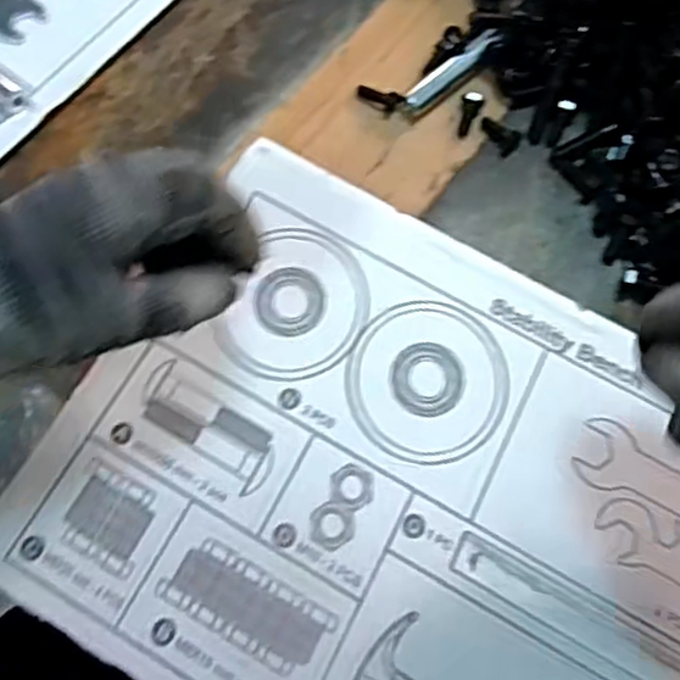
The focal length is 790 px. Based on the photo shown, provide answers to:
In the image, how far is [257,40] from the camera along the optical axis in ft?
1.50

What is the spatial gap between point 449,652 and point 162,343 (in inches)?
6.96

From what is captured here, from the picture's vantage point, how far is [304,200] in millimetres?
396

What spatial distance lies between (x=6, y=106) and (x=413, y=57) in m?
0.24

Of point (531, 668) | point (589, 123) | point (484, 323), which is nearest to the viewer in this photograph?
point (531, 668)

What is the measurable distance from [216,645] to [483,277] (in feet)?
0.65

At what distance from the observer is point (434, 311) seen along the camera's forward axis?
0.38 m

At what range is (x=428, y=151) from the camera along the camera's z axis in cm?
43.9

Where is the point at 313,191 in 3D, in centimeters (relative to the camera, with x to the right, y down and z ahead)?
(-1.3, -7.7, 39.9)

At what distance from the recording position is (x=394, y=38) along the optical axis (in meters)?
0.46

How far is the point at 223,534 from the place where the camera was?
355mm

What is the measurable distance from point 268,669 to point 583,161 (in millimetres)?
295

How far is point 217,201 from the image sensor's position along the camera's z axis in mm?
277

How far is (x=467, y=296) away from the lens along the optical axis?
38.6 cm

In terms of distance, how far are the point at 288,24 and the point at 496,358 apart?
241 mm

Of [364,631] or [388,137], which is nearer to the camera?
[364,631]

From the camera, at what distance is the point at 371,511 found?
35.9 centimetres

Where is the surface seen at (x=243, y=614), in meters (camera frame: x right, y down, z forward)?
(-0.039, 0.107, 0.348)

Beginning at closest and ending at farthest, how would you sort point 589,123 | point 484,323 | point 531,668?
point 531,668 → point 484,323 → point 589,123

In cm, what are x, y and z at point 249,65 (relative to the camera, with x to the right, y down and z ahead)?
(-5.5, -16.5, 45.4)

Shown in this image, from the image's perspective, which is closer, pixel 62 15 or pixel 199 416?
pixel 199 416

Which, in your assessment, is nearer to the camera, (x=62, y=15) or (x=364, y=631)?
(x=364, y=631)

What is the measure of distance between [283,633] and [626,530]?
5.95 inches
